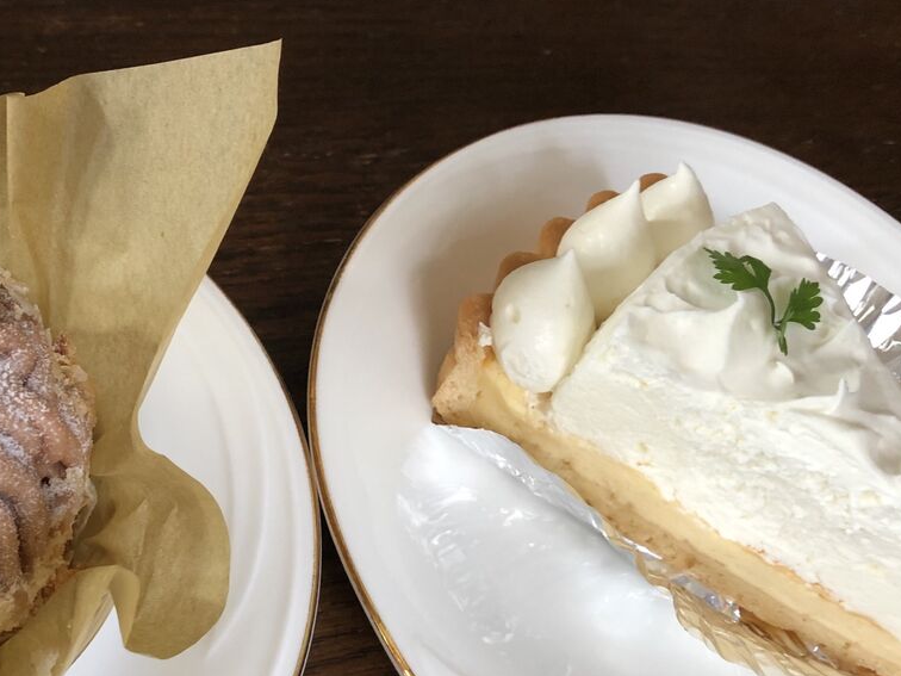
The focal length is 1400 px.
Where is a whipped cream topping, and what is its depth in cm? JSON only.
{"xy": [590, 278], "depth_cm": 23.0}
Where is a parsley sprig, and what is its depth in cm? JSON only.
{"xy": [759, 281], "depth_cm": 21.9}
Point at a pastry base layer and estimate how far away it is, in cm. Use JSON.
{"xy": [672, 525], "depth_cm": 24.2}
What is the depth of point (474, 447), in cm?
24.0
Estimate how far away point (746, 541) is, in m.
0.237
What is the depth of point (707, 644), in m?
0.229
